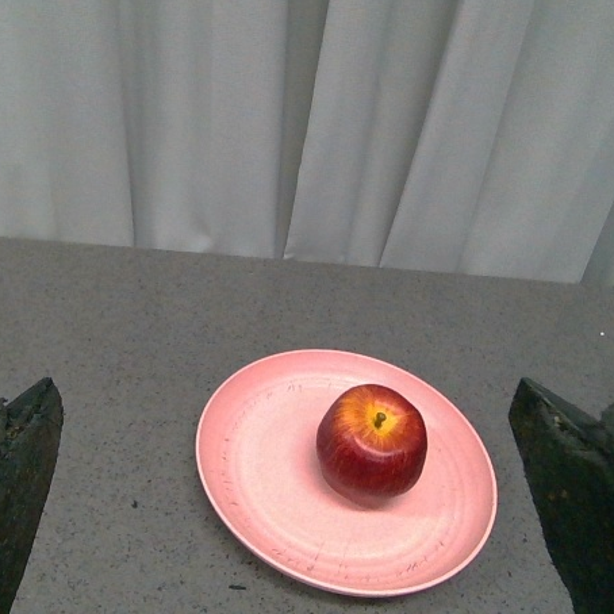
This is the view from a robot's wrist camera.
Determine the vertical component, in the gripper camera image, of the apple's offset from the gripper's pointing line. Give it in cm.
down 20.1 cm
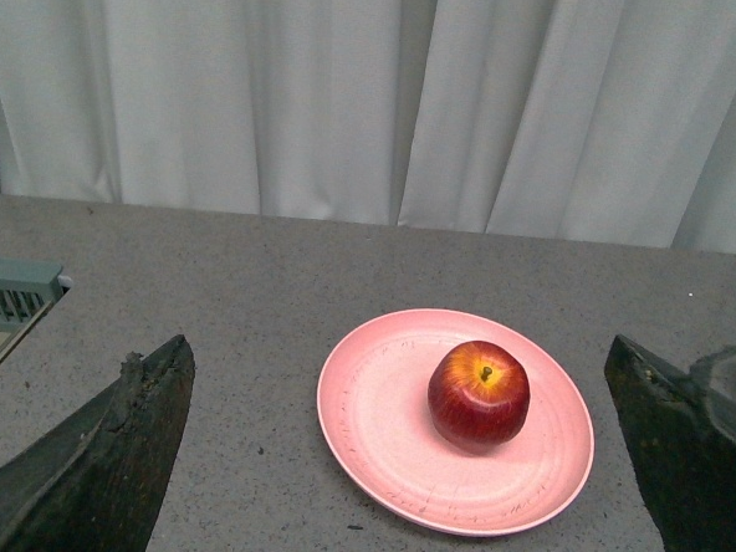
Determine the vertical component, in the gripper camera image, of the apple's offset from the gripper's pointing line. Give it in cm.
down 20.2 cm
